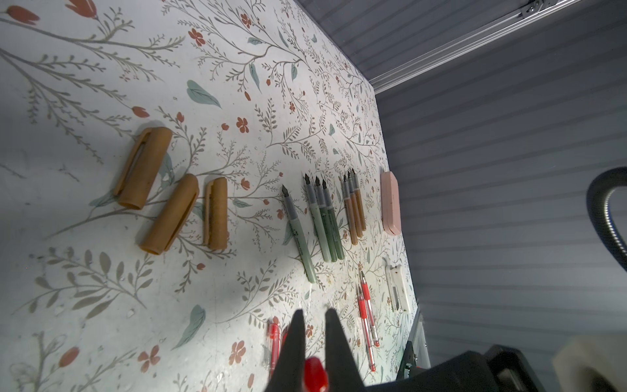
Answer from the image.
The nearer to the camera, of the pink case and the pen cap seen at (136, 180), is the pen cap.
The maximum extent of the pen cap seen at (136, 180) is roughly 2.2 in.
